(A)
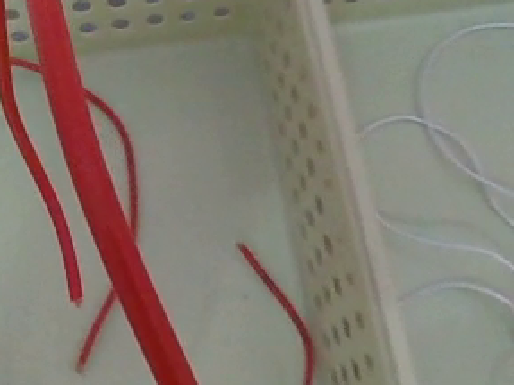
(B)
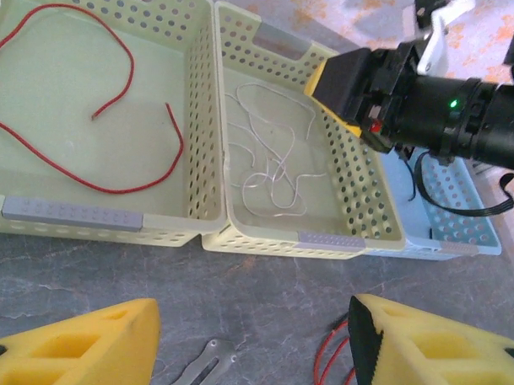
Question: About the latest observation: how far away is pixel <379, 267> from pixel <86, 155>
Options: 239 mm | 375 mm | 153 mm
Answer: 375 mm

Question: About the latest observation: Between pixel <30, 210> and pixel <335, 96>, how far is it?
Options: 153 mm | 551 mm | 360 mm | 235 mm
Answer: 235 mm

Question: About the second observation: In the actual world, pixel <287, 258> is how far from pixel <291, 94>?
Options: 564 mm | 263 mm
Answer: 263 mm

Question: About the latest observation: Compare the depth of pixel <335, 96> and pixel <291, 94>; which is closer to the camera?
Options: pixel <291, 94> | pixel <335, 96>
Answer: pixel <335, 96>

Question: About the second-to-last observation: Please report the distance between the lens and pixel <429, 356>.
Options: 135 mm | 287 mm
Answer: 287 mm

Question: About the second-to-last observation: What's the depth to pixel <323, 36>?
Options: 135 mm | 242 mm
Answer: 242 mm

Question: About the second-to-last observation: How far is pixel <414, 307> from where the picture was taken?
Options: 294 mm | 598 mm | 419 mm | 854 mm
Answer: 294 mm

